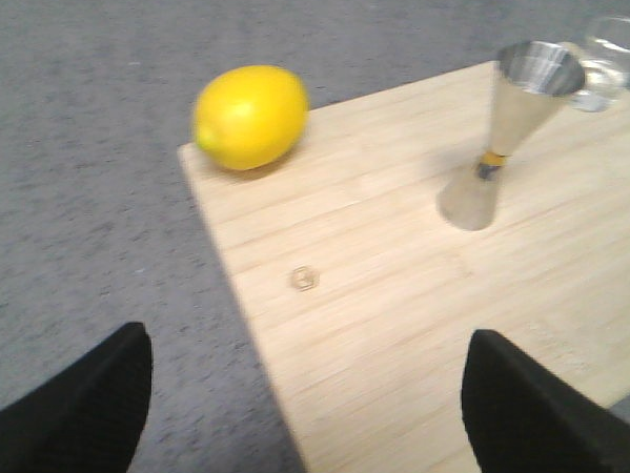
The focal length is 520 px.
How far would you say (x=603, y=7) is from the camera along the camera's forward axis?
1.853 ft

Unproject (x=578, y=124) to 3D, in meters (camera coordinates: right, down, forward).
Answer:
(0.212, -0.090, 0.418)

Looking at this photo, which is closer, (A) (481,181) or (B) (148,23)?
(A) (481,181)

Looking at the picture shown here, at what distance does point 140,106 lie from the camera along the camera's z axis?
0.419m

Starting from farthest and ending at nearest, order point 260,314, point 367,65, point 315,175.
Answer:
point 367,65 → point 315,175 → point 260,314

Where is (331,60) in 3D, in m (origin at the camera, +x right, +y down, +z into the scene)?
(0.016, -0.163, 0.475)

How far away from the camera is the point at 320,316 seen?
0.302 metres

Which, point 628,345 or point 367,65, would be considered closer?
point 628,345

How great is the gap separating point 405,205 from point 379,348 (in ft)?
0.353

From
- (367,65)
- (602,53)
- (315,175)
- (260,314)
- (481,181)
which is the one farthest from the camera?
(367,65)

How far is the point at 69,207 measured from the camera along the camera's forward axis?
355mm

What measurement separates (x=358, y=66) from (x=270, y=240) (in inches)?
8.78

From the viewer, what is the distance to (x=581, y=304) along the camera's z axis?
0.322 m

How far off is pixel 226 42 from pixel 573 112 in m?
0.309

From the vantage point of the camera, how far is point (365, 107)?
41.2cm

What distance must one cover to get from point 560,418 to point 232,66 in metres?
0.432

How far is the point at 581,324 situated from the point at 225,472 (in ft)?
0.716

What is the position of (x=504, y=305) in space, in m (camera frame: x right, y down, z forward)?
(0.114, 0.041, 0.316)

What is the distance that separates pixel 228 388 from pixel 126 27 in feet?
1.178

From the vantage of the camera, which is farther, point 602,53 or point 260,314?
point 602,53

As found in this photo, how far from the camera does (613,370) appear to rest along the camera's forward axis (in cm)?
29.9

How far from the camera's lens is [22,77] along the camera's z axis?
1.407ft

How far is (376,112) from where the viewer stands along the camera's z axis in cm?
40.9
